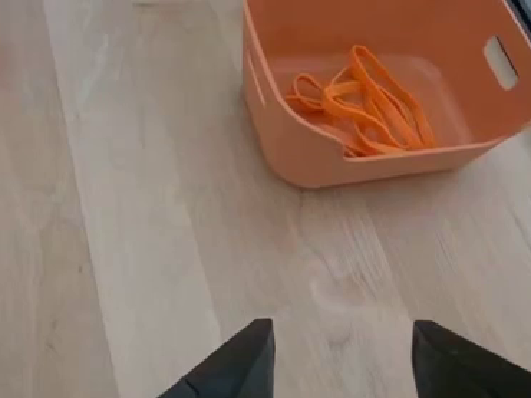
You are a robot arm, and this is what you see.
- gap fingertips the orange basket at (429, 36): 0.248 m
